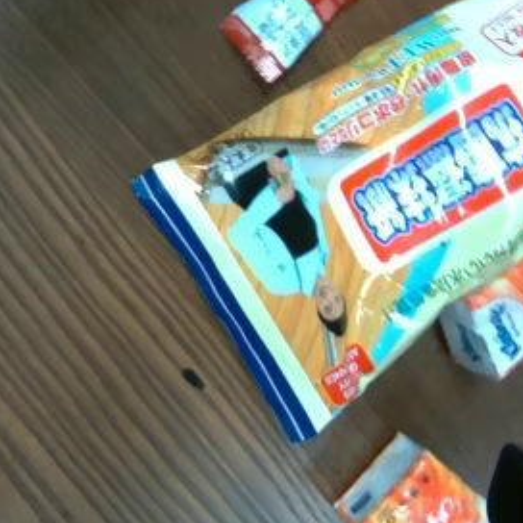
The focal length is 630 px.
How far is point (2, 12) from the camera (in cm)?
24.5
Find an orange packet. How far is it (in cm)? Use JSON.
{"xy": [412, 508], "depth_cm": 29.4}
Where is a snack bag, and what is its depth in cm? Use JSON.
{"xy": [483, 143], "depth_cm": 25.8}
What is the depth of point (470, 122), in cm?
26.0
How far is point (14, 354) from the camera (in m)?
0.264
